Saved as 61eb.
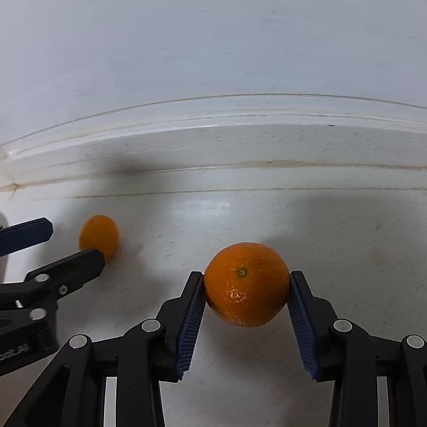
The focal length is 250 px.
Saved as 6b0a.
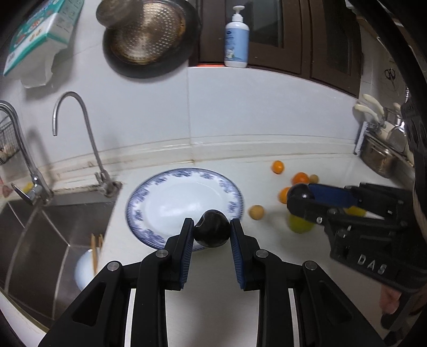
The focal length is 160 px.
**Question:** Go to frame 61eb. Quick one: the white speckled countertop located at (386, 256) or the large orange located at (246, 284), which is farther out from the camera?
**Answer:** The white speckled countertop is farther.

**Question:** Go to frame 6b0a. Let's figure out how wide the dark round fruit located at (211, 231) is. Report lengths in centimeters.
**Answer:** Somewhere near 2.5 centimetres.

